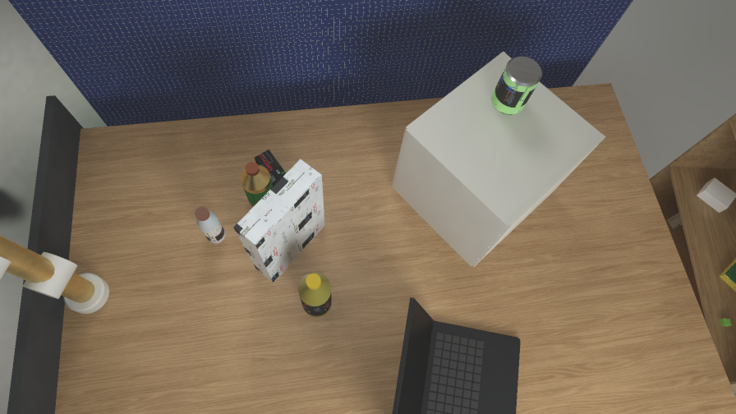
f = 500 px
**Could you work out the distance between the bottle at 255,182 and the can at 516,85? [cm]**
60.8 cm.

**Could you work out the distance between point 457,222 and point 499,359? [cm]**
33.2 cm.

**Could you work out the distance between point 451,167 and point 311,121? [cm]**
50.9 cm.

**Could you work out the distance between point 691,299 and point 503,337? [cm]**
50.1 cm.

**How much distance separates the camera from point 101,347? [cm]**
112.1 cm.

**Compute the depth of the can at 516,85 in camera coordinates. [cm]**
99.1 cm.

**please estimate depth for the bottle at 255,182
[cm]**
115.5 cm.

